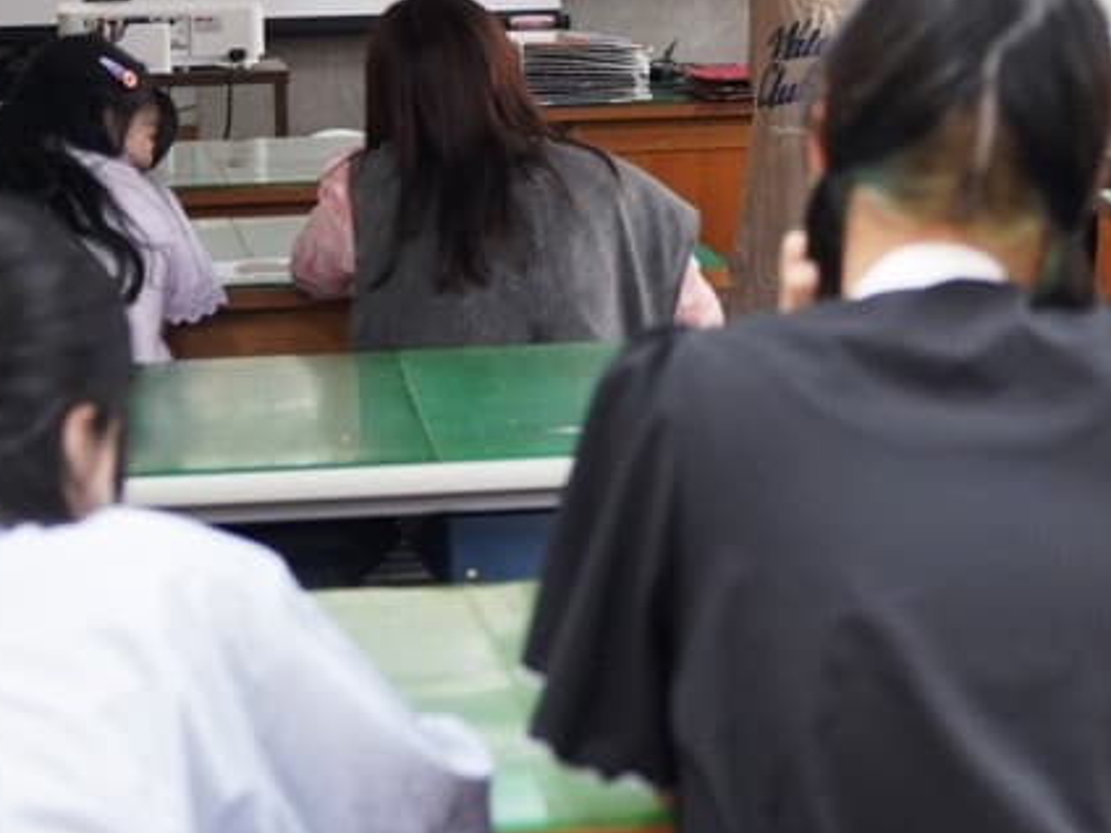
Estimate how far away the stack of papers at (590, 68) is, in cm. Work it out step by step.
Edge pixels: (520, 68), (651, 68)
Actual span ≈ 30.2 cm
Span in pixels = 651 - 520 = 131 px
Focal length ≈ 3540 px
Depth = focal length × actual span / span in pixels = 3540 × 30.2 / 131 = 816.1 cm
